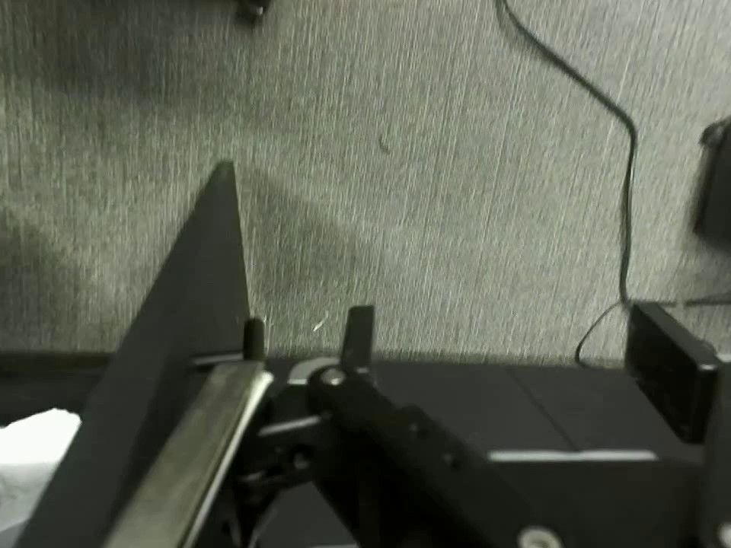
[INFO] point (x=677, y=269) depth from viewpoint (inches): 42.5
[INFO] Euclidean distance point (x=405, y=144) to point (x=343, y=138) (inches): 4.0
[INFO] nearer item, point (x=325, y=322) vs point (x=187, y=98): point (x=187, y=98)
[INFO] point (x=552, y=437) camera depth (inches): 29.7
